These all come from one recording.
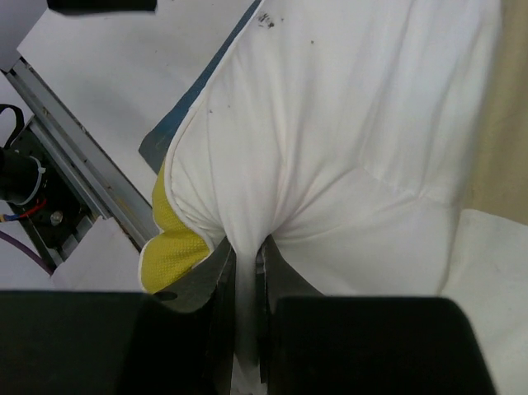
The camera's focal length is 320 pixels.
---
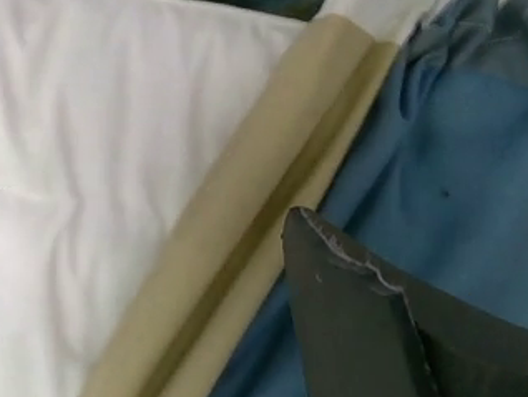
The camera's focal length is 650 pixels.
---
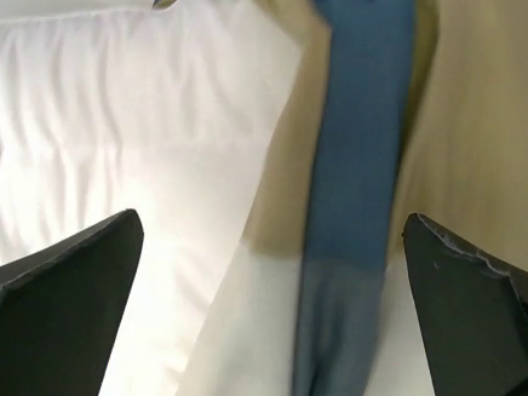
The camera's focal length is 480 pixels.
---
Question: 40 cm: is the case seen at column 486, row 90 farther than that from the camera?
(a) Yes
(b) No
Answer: (b) No

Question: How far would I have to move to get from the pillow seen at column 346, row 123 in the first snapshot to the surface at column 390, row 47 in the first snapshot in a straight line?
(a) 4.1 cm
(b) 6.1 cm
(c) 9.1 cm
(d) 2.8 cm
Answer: (b) 6.1 cm

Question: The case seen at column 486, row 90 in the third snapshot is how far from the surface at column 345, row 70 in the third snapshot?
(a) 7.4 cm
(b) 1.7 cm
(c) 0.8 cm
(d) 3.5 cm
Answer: (a) 7.4 cm

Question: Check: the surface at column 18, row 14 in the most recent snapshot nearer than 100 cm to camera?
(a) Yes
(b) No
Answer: (a) Yes

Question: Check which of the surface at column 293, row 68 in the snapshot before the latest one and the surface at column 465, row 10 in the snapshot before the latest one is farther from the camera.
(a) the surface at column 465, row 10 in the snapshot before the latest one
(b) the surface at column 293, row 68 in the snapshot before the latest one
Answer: (a) the surface at column 465, row 10 in the snapshot before the latest one

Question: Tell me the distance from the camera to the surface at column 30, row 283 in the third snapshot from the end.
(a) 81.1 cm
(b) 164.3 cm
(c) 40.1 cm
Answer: (c) 40.1 cm

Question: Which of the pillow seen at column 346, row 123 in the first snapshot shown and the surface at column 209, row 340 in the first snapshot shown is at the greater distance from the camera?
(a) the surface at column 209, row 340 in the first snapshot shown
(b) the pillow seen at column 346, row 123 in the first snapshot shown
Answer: (b) the pillow seen at column 346, row 123 in the first snapshot shown

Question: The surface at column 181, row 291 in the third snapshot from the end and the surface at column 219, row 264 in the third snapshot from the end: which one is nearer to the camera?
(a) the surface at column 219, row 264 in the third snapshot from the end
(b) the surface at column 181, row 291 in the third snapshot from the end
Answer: (b) the surface at column 181, row 291 in the third snapshot from the end

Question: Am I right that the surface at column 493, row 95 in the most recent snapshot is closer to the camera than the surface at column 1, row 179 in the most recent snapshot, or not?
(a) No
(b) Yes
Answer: (b) Yes

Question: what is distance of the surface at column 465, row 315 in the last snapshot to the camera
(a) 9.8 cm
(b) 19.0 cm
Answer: (a) 9.8 cm

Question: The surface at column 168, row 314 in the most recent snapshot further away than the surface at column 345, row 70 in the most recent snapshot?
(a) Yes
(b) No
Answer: (a) Yes

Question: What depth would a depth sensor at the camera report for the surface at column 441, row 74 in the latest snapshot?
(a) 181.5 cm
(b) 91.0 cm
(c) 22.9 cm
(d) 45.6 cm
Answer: (c) 22.9 cm

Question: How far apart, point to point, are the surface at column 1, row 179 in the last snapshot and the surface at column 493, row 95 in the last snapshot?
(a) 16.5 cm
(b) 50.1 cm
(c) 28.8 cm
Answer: (c) 28.8 cm

